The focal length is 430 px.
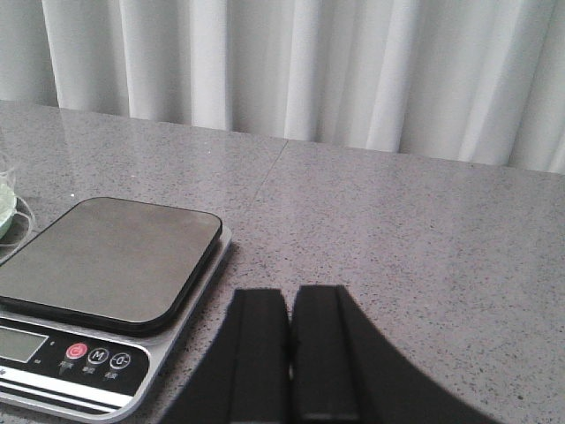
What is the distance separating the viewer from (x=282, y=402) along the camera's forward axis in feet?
0.229

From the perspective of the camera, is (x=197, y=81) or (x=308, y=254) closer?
(x=308, y=254)

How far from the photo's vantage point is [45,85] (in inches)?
30.48

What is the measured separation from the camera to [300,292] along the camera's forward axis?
10.8 cm

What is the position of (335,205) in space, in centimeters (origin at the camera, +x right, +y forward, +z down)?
(6.4, 50.4, 0.4)

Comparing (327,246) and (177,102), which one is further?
(177,102)

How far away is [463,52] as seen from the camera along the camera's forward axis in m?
0.610

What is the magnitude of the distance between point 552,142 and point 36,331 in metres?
0.678

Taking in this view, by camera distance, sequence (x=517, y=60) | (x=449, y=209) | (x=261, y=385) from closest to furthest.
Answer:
(x=261, y=385), (x=449, y=209), (x=517, y=60)

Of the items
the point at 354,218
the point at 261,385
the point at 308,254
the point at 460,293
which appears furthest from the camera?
the point at 354,218

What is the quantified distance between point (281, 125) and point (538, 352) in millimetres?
480

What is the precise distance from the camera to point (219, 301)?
0.351 meters

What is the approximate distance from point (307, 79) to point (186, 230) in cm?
36.0

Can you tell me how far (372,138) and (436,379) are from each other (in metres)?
0.431

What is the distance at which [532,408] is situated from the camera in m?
0.282

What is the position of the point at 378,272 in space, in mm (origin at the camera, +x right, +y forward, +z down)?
(90, 398, 65)

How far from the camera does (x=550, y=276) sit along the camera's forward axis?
41.0 centimetres

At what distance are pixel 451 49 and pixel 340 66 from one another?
0.508 ft

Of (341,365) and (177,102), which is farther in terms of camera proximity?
(177,102)

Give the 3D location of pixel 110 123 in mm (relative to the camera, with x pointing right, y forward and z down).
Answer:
(-268, 694, -125)

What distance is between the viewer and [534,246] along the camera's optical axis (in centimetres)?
45.2

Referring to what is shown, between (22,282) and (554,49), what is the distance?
0.669 m

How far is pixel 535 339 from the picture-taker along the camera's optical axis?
1.101 ft
